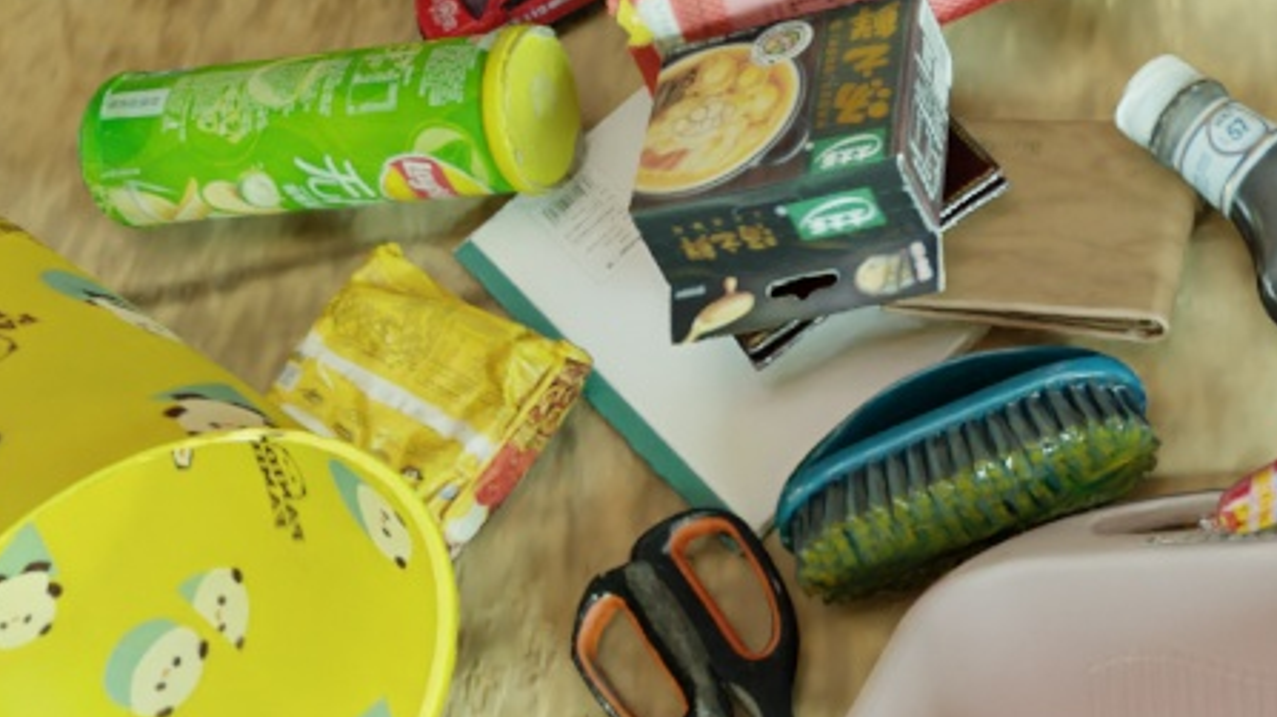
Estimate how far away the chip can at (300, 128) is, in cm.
112.6
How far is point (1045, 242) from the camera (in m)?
1.003
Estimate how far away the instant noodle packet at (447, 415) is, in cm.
105.2
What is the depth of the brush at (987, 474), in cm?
95.4
